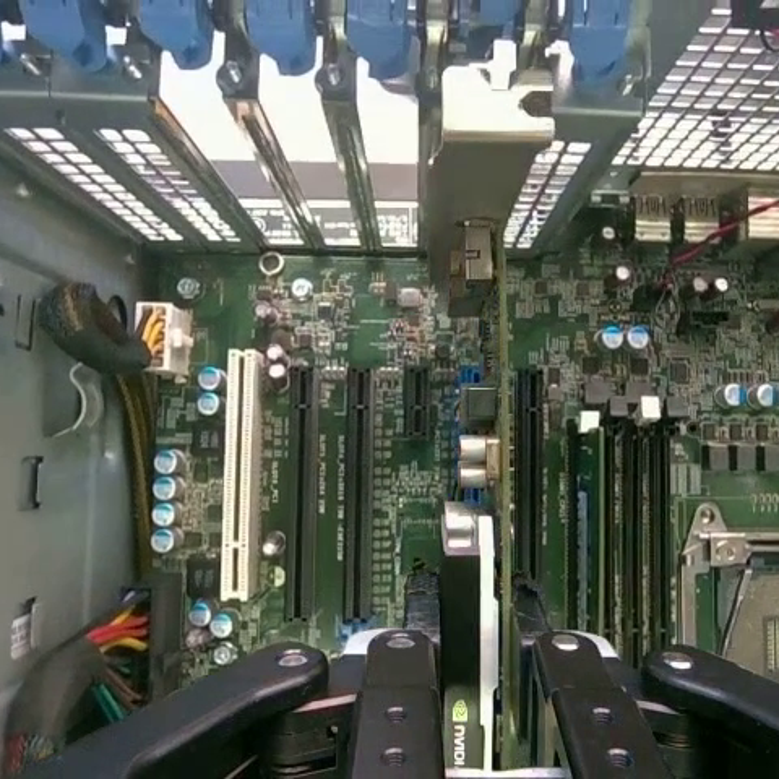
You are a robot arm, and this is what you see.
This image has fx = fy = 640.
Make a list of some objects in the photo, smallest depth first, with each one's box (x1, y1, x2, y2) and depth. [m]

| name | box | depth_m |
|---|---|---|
| blue plastic clip | [245, 0, 316, 76] | 0.119 |
| blue plastic clip | [346, 0, 411, 80] | 0.119 |
| blue plastic clip | [568, 0, 631, 83] | 0.121 |
| blue silver capacitor | [151, 527, 183, 555] | 0.219 |
| blue silver capacitor | [188, 599, 214, 628] | 0.219 |
| blue silver capacitor | [151, 501, 177, 527] | 0.220 |
| blue silver capacitor | [153, 476, 185, 501] | 0.221 |
| blue silver capacitor | [154, 448, 187, 476] | 0.222 |
| white pci slot | [221, 349, 265, 602] | 0.223 |
| blue silver capacitor | [196, 393, 222, 417] | 0.225 |
| blue silver capacitor | [196, 367, 227, 393] | 0.226 |
| black pcie slot | [284, 367, 320, 620] | 0.228 |
| black ram slot | [513, 368, 545, 581] | 0.231 |
| blue silver capacitor | [625, 325, 651, 351] | 0.231 |
| blue silver capacitor | [596, 325, 625, 351] | 0.231 |
| black pcie slot | [342, 368, 375, 622] | 0.232 |

